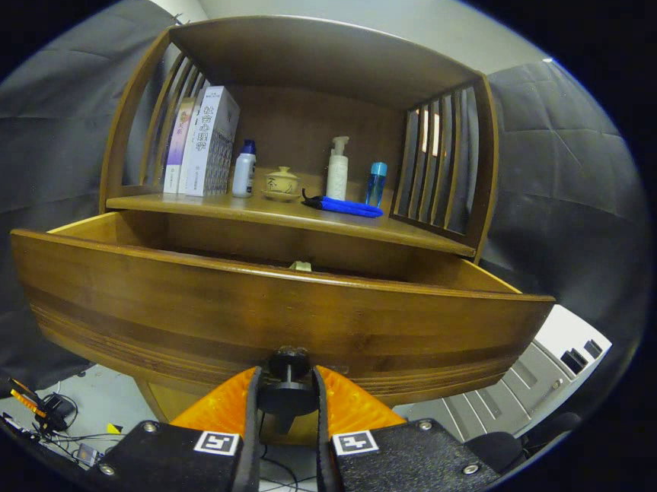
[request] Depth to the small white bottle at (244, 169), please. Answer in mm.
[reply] About 445 millimetres
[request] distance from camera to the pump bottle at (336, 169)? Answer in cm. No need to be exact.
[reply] About 53 centimetres
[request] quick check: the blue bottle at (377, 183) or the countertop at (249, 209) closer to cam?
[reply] The countertop
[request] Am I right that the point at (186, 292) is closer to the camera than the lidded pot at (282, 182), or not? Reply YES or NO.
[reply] YES
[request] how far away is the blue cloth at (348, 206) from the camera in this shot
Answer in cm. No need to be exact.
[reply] About 47 centimetres
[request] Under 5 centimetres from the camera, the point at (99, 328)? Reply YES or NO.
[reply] NO
